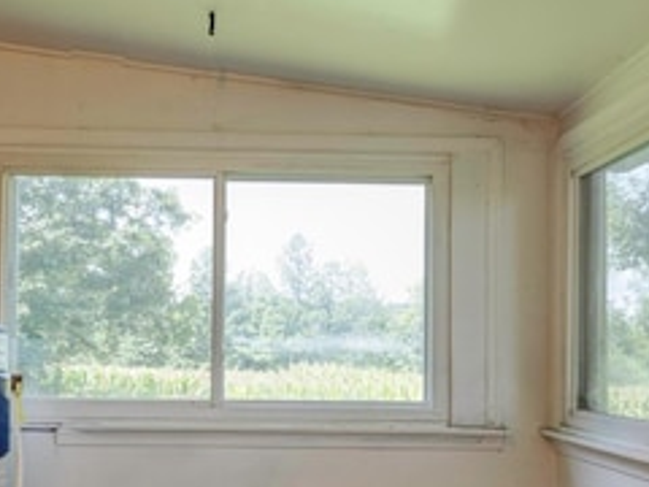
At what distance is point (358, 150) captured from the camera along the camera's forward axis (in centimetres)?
272

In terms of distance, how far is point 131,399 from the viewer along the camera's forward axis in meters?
2.56

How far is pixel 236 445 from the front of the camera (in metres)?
2.51

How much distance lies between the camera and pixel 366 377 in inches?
104

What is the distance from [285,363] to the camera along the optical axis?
2621mm

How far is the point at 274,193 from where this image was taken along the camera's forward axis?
272 centimetres

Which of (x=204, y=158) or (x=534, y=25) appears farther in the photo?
(x=204, y=158)

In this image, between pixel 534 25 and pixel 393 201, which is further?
pixel 393 201

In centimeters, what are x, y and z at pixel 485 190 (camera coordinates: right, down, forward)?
(57, -17, 272)

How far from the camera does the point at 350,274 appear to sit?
270 cm

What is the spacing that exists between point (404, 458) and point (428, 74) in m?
1.29

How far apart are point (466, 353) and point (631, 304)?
1.94 feet

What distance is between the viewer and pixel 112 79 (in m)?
2.68

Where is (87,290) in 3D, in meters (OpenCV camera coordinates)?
(-0.86, 0.18, 2.61)

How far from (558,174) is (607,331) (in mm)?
605

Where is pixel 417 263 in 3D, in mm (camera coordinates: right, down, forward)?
(335, 91, 2739)

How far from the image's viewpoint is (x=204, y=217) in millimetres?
2675

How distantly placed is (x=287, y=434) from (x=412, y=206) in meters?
0.95

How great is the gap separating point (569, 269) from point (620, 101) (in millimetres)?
578

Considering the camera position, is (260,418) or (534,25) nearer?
(534,25)

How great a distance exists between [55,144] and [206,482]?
1311mm
